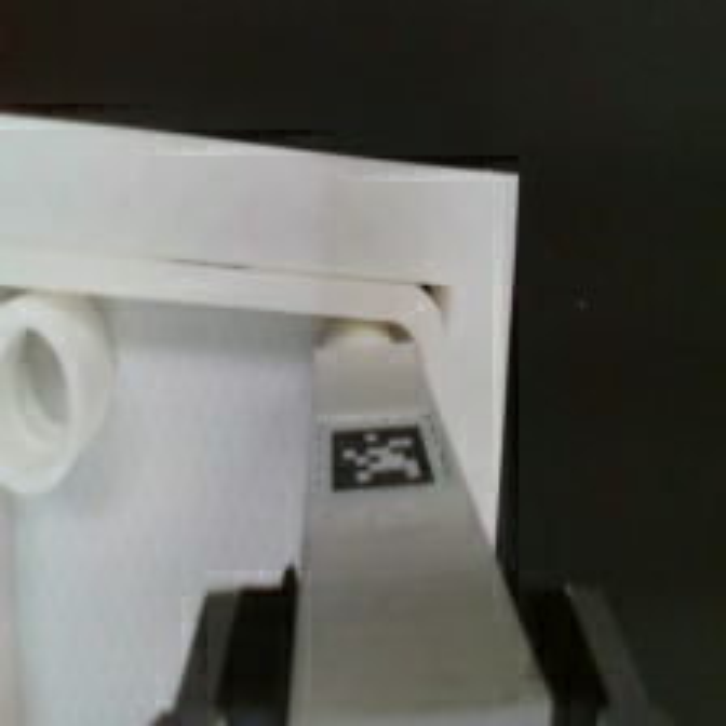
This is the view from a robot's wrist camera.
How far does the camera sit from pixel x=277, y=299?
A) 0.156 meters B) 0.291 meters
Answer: A
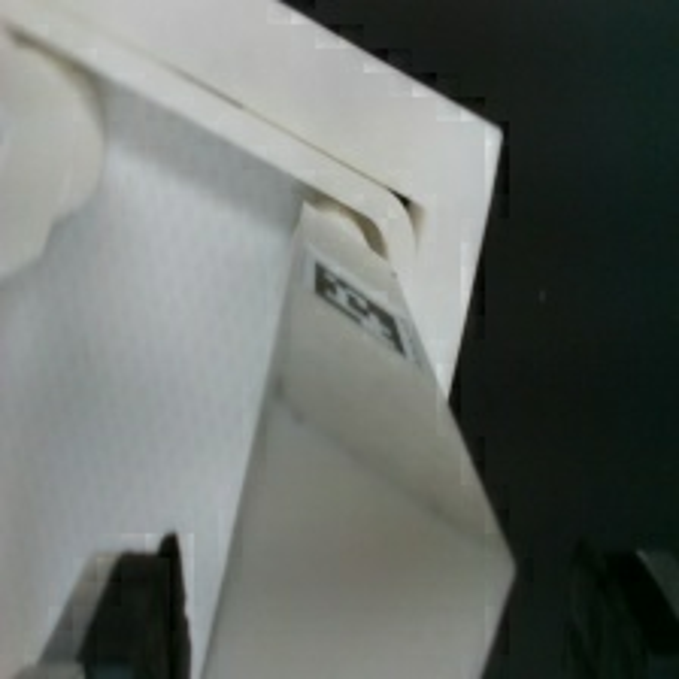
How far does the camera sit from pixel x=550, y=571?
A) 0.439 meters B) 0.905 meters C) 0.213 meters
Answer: C
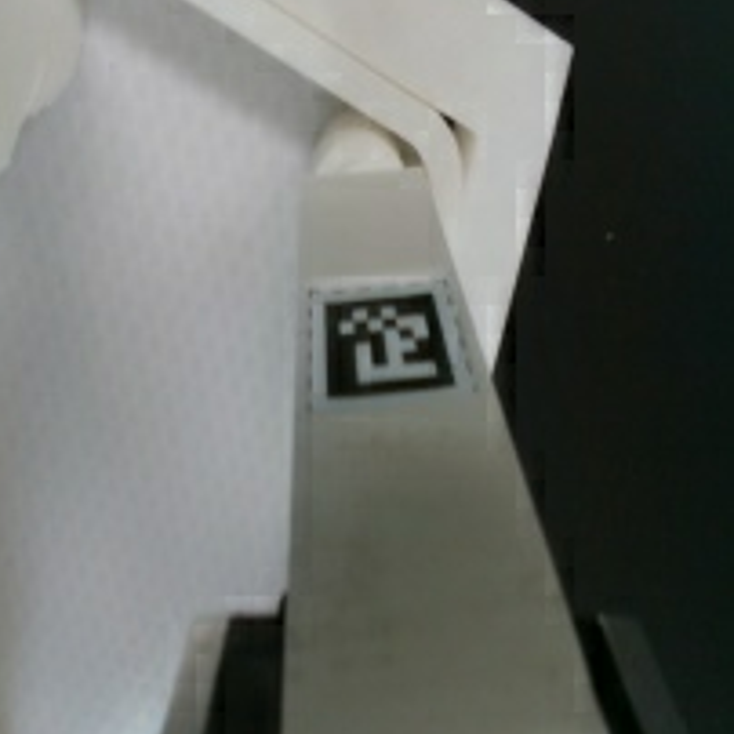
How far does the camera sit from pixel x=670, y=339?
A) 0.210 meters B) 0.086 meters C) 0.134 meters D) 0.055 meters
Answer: A
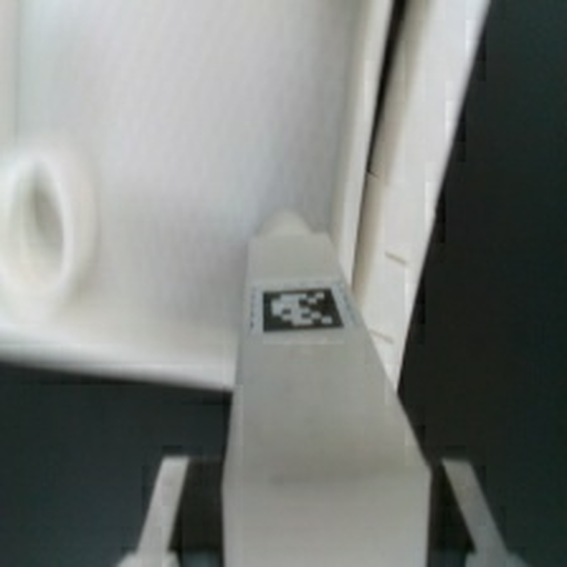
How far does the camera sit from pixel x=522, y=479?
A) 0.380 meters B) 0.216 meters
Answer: B
